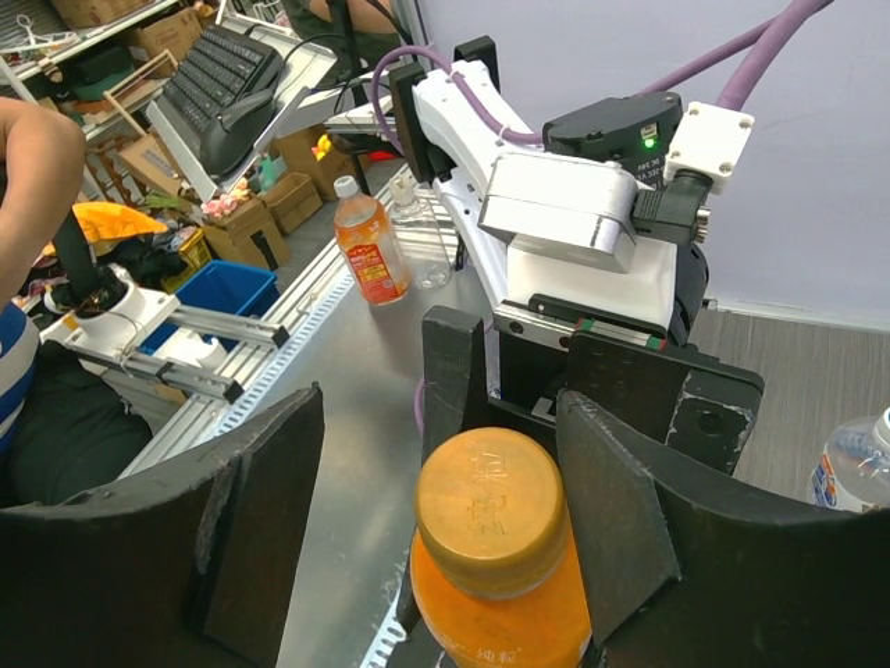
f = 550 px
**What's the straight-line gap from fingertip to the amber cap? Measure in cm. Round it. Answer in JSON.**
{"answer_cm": 3}

